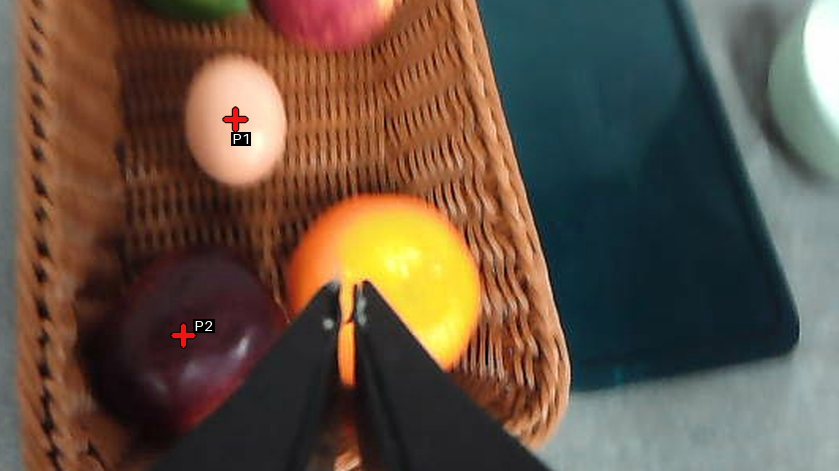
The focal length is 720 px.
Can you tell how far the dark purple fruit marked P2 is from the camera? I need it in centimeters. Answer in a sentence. Its depth is about 24.0 cm.
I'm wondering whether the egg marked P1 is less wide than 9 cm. yep
